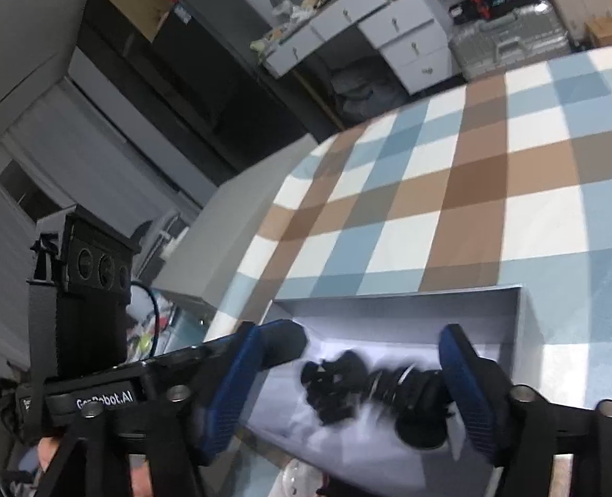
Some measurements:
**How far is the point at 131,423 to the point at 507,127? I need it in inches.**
About 14.4 inches.

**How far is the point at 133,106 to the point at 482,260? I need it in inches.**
About 119.7 inches.

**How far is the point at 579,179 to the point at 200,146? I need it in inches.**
About 107.6 inches.

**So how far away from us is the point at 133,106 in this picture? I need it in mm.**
Looks like 2389 millimeters.

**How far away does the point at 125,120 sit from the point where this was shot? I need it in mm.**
I'd say 2550 millimeters.

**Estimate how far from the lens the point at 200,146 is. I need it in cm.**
Looks like 253.8 centimeters.

